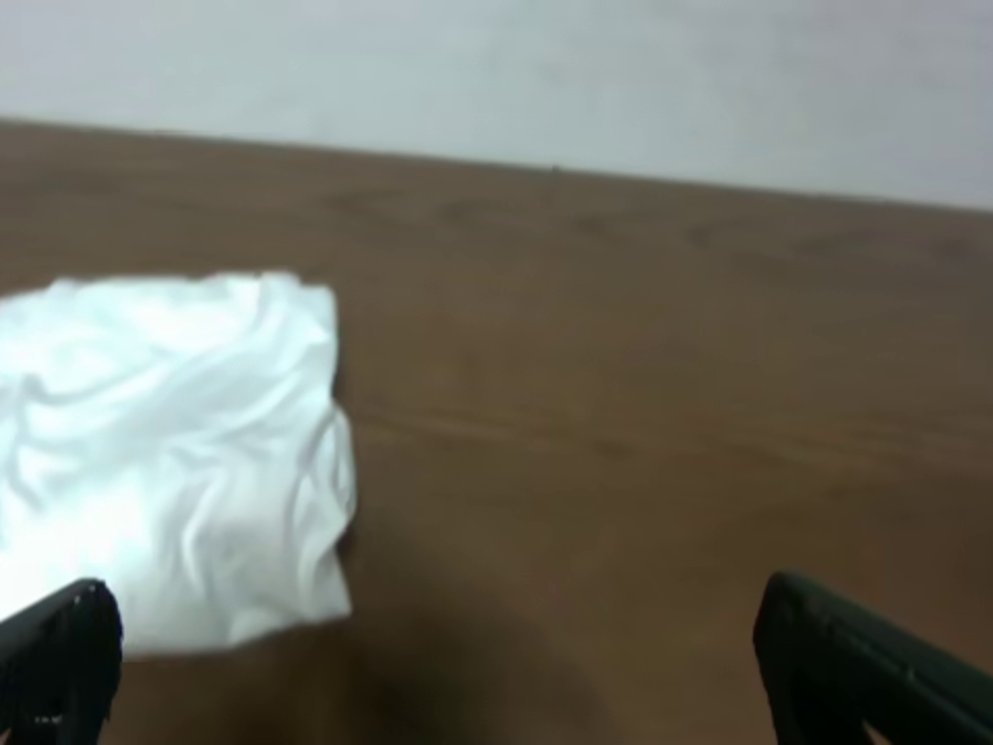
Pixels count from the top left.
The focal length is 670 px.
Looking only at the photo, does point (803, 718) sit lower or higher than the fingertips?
lower

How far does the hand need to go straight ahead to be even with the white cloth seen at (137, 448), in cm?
approximately 14.0cm

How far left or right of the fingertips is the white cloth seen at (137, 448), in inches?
4.2in to the left

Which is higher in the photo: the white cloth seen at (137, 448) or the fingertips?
the white cloth seen at (137, 448)

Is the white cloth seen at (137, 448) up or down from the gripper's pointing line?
down

